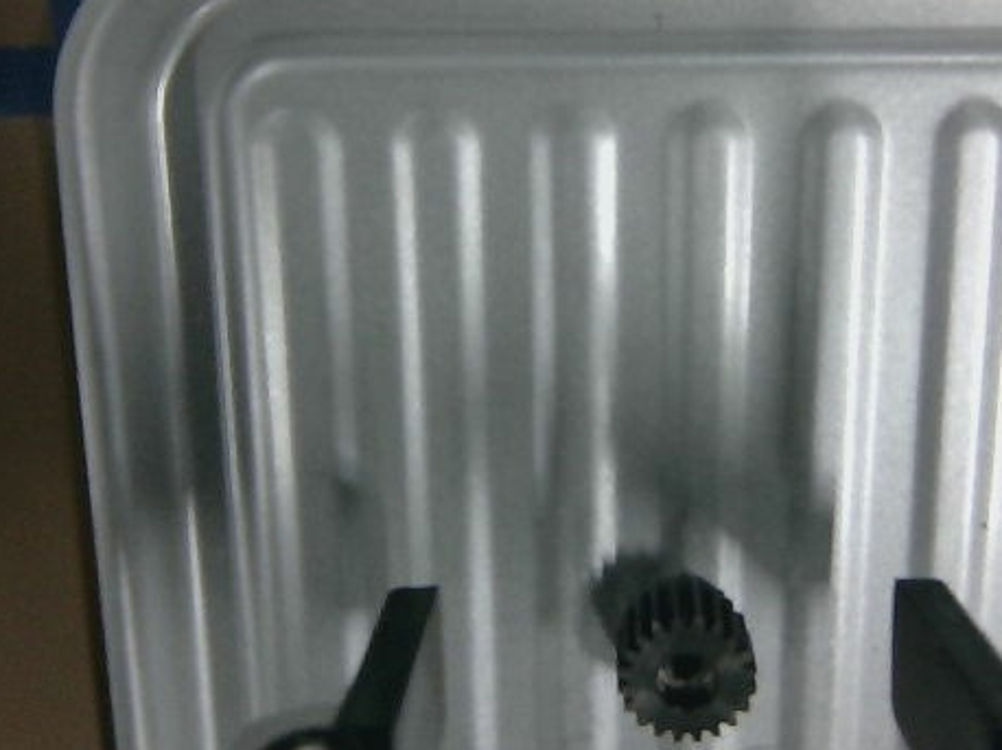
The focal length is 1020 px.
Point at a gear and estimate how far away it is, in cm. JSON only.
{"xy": [683, 646], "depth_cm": 15.0}
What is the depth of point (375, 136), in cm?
14.9
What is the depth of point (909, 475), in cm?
16.1
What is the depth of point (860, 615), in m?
0.165
